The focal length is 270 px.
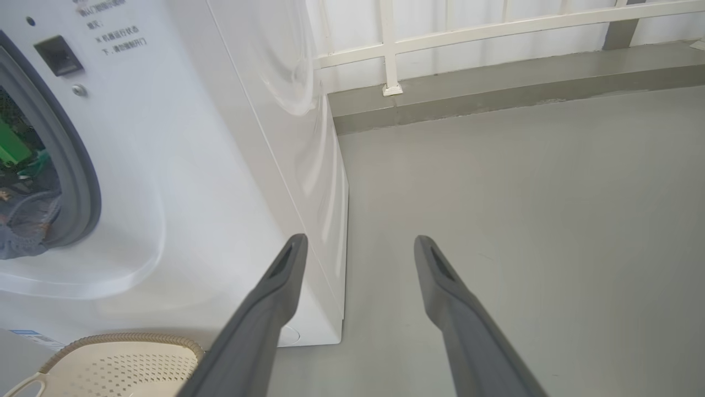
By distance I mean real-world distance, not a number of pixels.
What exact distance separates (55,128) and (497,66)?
44.66 inches

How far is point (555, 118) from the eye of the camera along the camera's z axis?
780mm

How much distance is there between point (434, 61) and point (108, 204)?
983mm

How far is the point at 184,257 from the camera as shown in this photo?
250mm

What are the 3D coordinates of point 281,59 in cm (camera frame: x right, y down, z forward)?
(-7.9, -14.9, 29.0)

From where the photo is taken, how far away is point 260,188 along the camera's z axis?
210mm

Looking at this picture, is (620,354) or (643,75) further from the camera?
(643,75)

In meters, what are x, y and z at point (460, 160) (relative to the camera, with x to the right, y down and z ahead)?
(0.282, -0.099, 0.709)

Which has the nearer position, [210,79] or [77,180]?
[210,79]

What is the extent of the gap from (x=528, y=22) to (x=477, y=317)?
102.3 centimetres

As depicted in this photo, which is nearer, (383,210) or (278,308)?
(278,308)

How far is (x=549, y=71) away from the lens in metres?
0.858

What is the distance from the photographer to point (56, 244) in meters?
0.271

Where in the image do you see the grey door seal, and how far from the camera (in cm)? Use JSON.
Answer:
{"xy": [83, 181], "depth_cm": 21.7}

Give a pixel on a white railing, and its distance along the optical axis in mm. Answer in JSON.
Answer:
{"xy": [391, 49], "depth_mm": 815}

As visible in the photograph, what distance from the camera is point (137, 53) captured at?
140mm

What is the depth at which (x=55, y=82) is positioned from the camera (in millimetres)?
166

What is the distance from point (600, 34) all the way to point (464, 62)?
0.461 m

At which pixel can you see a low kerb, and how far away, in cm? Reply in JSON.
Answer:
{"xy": [495, 87], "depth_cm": 83.8}

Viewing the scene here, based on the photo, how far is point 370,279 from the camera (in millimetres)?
482
